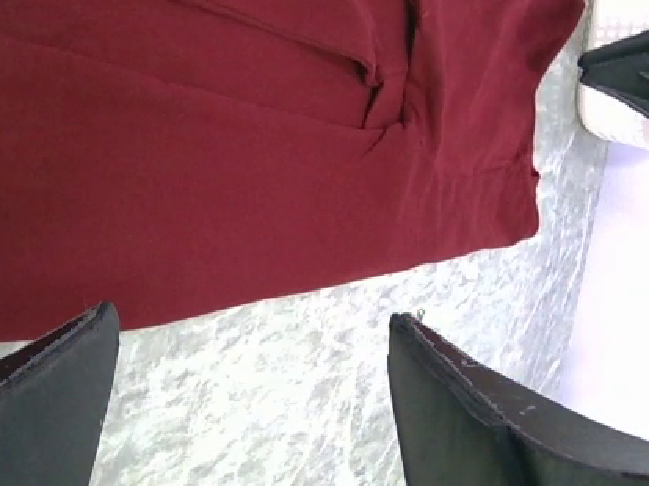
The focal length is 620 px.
Depth comparison between the point at 344,94 and the point at 47,279: which is farther?
Answer:
point at 344,94
Depth to the point at 475,466, please. I need it in cm. Just the number.
Answer:
8.6
How far do you reckon the point at 344,94 is from the point at 47,279 in cm? Just the number.
Answer:
20.4
Determine the additional camera distance of the point at 366,460 over the point at 464,392. I need it in cm. Just the number.
Answer:
38.2
